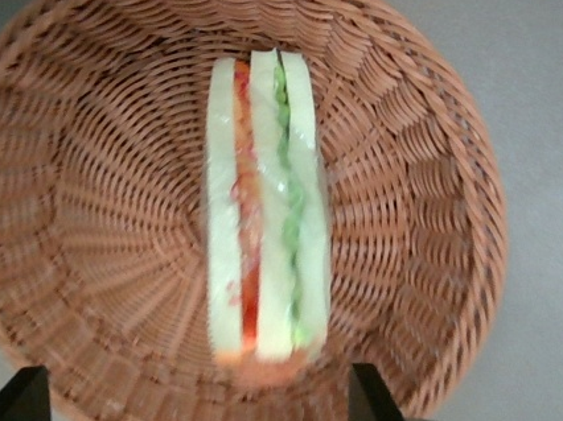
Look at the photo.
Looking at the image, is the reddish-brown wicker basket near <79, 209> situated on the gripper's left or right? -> Left
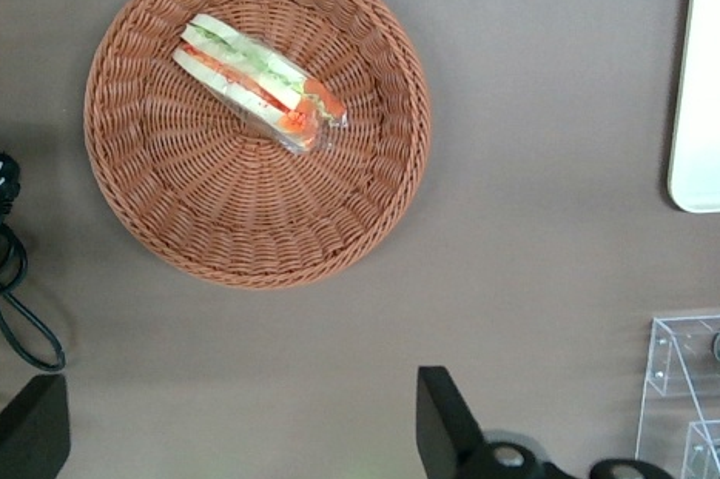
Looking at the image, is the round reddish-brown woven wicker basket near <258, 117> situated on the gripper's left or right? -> Left
